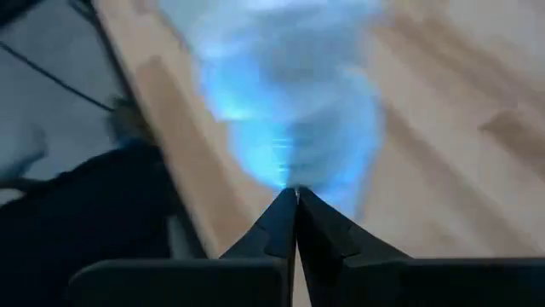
> From where the camera sits, does pixel x=268, y=217 lie nearer than pixel x=143, y=99?
yes
> Camera distance of pixel x=451, y=227? (in mm) No need to be exact.
228
> How far does the camera sit from pixel x=430, y=169? (in mm) No need to be exact.
246
> Going by depth from the camera, is pixel x=100, y=34 the nearer one relative to pixel x=450, y=169?
no
> Estimate the distance between the camera and pixel x=461, y=111. (in mm) No need to be exact.
254
> Pixel x=451, y=227 is how far from pixel x=450, y=169? (in mm) No need to be exact.
50
